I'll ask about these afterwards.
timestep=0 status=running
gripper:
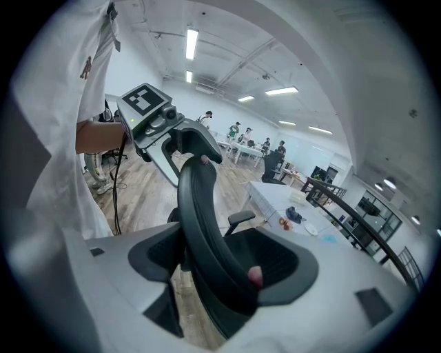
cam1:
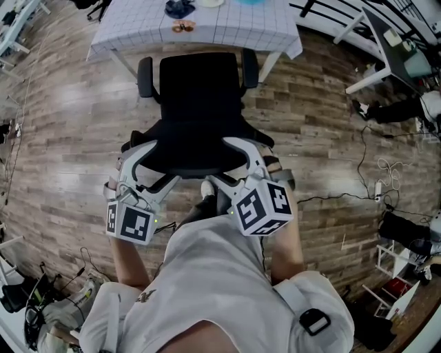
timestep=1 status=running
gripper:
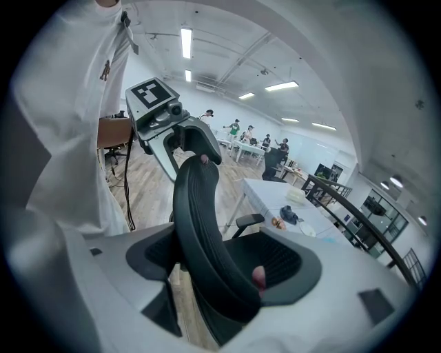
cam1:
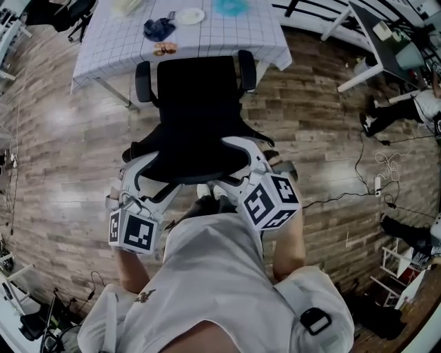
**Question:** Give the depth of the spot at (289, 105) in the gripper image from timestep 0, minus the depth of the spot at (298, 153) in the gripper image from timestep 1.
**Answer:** -0.98m

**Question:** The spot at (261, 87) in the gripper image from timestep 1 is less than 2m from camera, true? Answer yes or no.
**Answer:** no

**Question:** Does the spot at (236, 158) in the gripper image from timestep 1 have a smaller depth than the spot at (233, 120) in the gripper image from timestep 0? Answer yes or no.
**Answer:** yes

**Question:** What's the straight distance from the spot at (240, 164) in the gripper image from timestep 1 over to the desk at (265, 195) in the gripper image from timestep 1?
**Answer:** ~3.12m

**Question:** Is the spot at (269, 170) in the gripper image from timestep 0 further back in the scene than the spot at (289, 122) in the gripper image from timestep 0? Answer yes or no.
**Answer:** no

